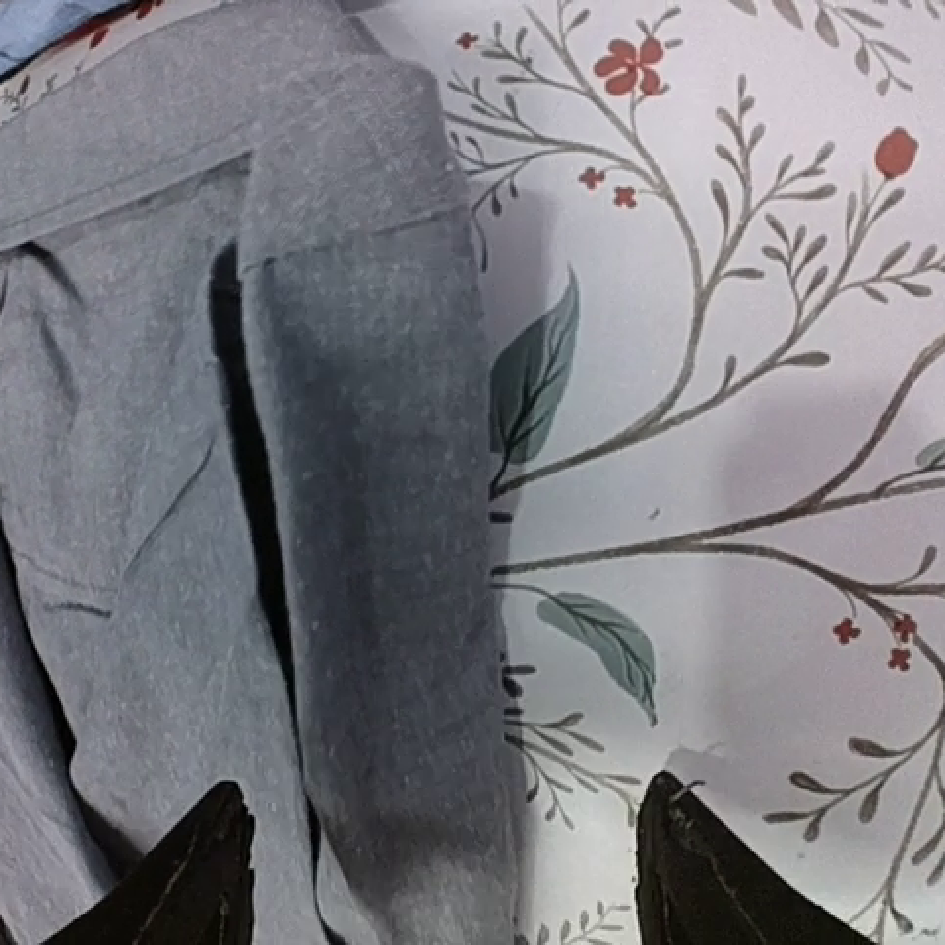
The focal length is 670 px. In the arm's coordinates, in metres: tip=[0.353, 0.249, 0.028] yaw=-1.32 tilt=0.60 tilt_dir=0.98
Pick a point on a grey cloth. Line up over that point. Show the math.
Grey cloth: at (188, 369)
Spot straight below the gripper: (463, 791)
Error right in the picture ≈ -0.057 m
Error up in the picture ≈ 0.073 m
Picture right, in the arm's axes = (cos(yaw), sin(yaw)) = (cos(-1.32), sin(-1.32)) = (0.248, -0.969)
Picture up, in the arm's axes = (-sin(yaw), cos(yaw)) = (0.969, 0.248)
Move = error right × picture right + error up × picture up = -0.057 × (0.248, -0.969) + 0.073 × (0.969, 0.248) = (0.057, 0.073) m
Target = tip + move = (0.353, 0.249) + (0.057, 0.073) = (0.410, 0.322) m
Length of the move = √(0.057² + 0.073²) = 0.093 m
Already lined up (within 0.02 m)? 0.093 ≥ 0.02, so no
